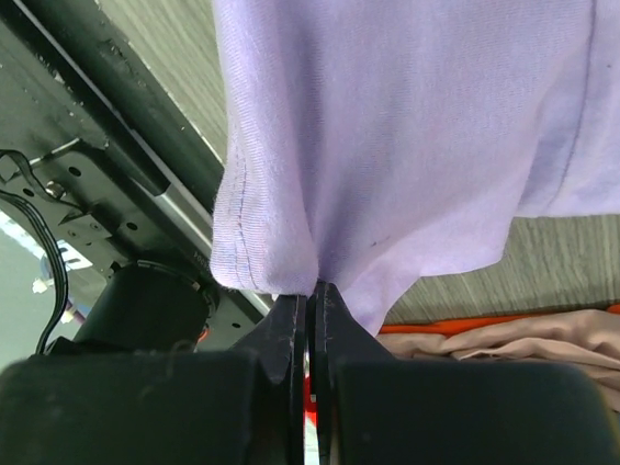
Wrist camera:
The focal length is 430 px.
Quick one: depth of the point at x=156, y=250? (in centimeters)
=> 25.1 centimeters.
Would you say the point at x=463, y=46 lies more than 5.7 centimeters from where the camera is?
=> Yes.
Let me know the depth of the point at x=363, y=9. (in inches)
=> 4.8 inches.
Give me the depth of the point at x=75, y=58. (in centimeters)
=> 20.0 centimeters.
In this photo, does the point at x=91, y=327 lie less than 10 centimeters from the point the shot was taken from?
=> No.
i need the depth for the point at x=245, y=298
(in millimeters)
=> 288 millimeters.
